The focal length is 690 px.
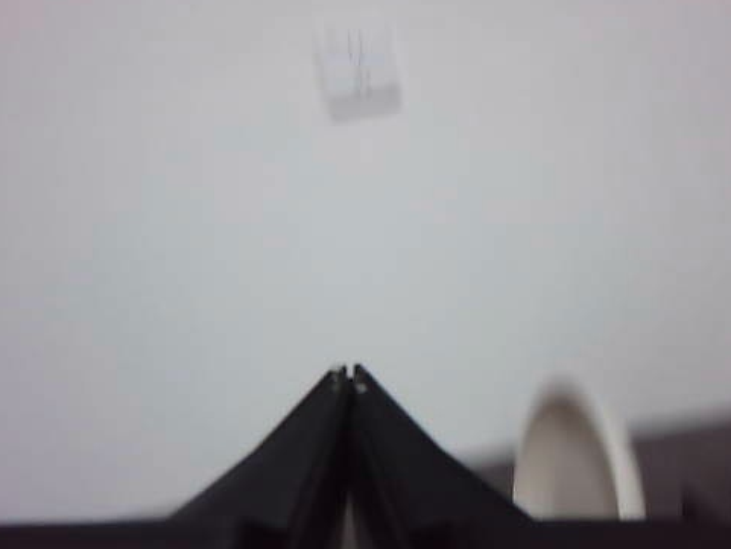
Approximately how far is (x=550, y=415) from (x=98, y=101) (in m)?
0.581

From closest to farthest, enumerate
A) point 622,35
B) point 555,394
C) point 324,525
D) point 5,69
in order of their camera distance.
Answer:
point 324,525 < point 555,394 < point 5,69 < point 622,35

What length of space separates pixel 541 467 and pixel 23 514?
2.080 ft

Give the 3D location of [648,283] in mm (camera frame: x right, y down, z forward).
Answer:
(346, 11, 859)

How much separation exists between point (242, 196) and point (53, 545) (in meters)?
0.759

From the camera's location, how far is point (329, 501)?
104mm

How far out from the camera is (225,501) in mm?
84

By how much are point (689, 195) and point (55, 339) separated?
0.773 metres

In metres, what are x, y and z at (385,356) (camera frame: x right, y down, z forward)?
(0.024, 0.100, 0.843)

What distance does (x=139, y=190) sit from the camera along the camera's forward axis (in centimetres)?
78.6

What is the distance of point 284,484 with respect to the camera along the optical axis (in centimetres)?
8.8

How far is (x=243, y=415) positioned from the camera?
2.774 feet

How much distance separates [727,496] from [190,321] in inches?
23.17

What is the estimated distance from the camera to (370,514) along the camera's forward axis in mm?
102

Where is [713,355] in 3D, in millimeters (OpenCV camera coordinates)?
(435, 100, 884)

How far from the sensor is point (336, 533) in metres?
0.119

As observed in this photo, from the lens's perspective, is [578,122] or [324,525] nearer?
[324,525]

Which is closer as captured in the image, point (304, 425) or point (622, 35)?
point (304, 425)

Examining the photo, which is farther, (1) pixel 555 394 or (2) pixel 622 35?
(2) pixel 622 35

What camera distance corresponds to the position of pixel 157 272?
804 millimetres

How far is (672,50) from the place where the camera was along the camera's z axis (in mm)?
811

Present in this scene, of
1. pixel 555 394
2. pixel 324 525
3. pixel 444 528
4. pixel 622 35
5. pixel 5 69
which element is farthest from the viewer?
pixel 622 35

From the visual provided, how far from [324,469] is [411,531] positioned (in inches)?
0.97
